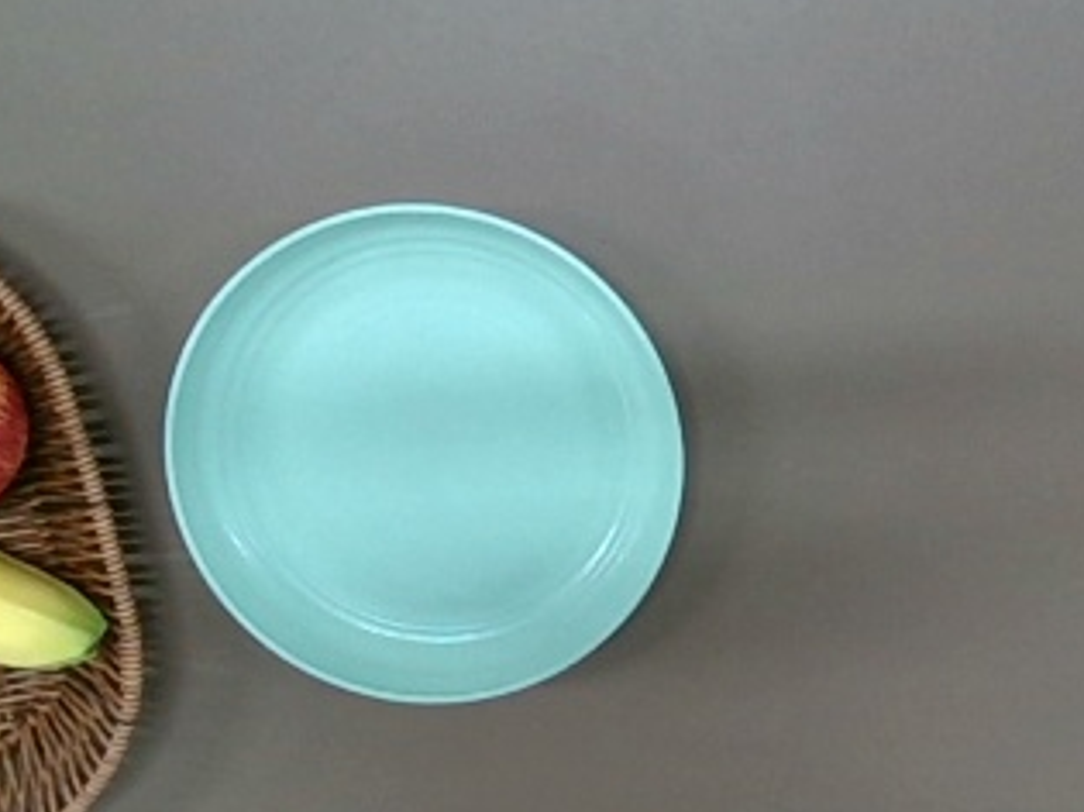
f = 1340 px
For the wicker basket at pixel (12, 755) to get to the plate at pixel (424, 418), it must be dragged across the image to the right.
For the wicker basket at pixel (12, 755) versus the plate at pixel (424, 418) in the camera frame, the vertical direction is down.
